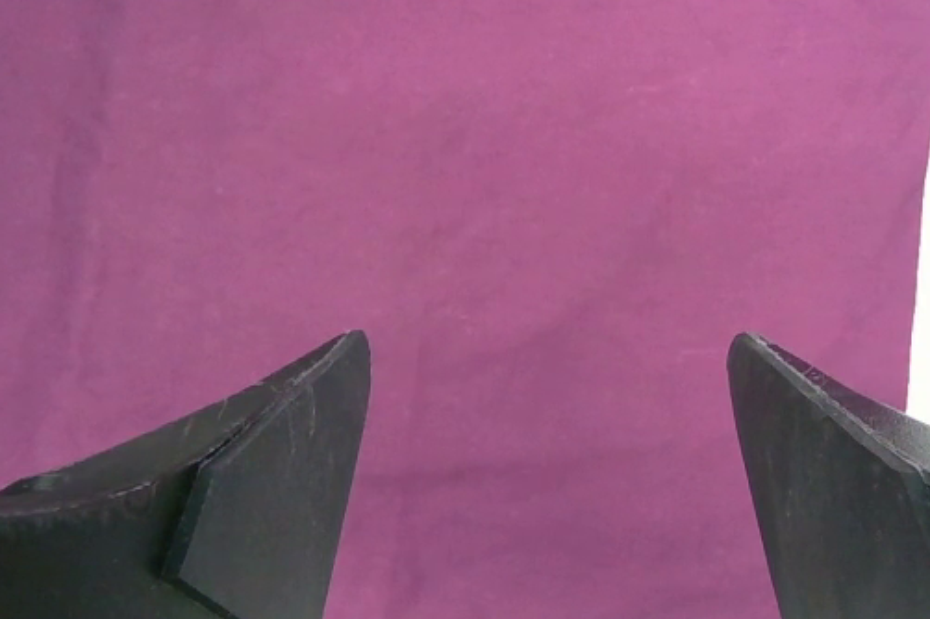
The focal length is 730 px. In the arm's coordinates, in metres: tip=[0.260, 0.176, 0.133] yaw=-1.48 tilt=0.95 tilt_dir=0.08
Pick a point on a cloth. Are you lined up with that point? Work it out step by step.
Cloth: at (538, 97)
Going straight down, the gripper lands at: (552, 339)
Gap right in the image ~ -0.004 m
Gap up in the image ~ 0.088 m
Image right, in the arm's axes = (cos(yaw), sin(yaw)) = (cos(-1.48), sin(-1.48)) = (0.091, -0.996)
Image up, in the arm's axes = (-sin(yaw), cos(yaw)) = (0.996, 0.091)
Move = gap right * image right + gap up * image up = -0.004 * (0.091, -0.996) + 0.088 * (0.996, 0.091) = (0.087, 0.012) m
New position = tip + move = (0.260, 0.176) + (0.087, 0.012) = (0.347, 0.188) m
Distance to move = sqrt(0.087**2 + 0.012**2) = 0.088 m
Lined up (within 0.02 m)? 0.088 >= 0.02, so no
